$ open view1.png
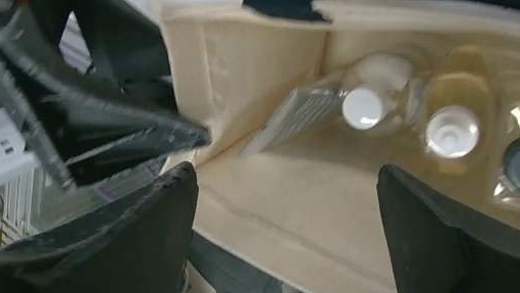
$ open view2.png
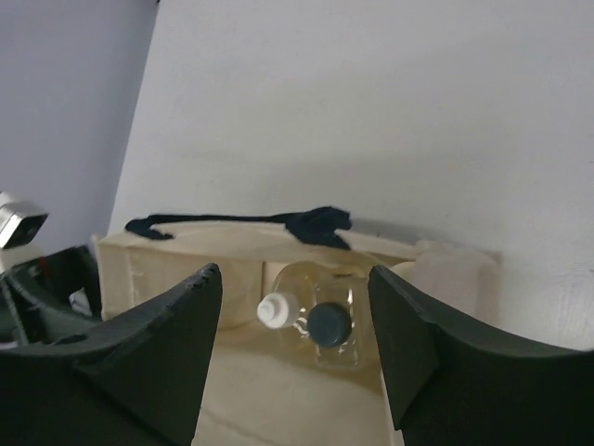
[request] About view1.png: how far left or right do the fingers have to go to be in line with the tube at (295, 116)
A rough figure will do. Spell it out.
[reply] Four millimetres right.
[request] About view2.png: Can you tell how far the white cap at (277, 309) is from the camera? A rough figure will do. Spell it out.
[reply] Three hundred five millimetres.
